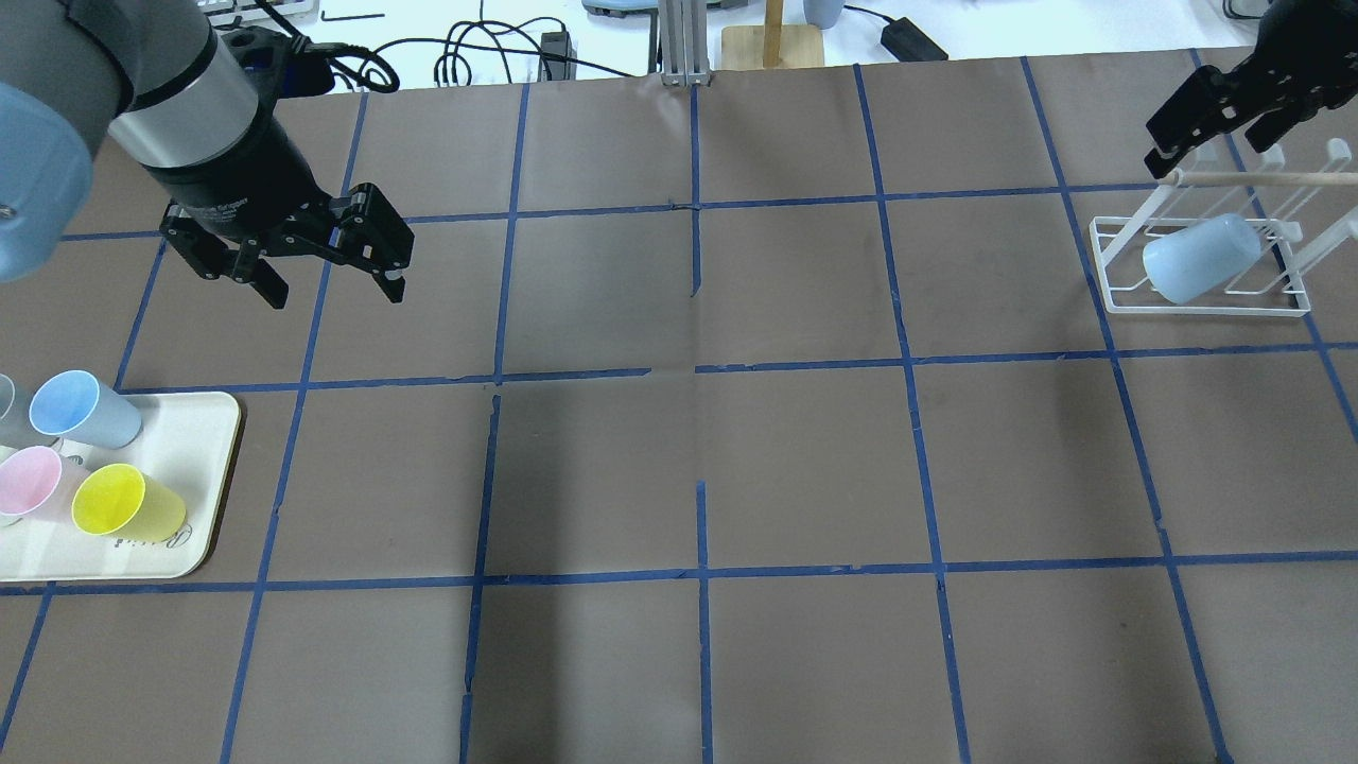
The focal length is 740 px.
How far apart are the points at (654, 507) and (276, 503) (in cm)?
43.0
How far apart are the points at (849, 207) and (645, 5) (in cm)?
54.1
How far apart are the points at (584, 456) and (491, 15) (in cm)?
84.5
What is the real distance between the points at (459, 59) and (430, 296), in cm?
45.8
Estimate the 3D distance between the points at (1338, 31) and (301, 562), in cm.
97.6
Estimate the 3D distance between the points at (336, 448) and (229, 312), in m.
0.257
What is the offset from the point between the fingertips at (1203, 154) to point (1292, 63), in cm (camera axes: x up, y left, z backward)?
2.0, 3.0, 12.3
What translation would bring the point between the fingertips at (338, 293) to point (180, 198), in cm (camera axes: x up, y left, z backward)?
3.6, 2.2, 14.6
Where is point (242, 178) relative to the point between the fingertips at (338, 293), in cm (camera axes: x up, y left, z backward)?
4.7, -1.5, 14.9
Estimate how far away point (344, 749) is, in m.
0.737
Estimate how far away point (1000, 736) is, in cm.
70.9
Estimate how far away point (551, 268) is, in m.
0.954
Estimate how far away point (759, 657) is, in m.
0.747
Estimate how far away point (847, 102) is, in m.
1.038
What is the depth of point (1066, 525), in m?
0.787
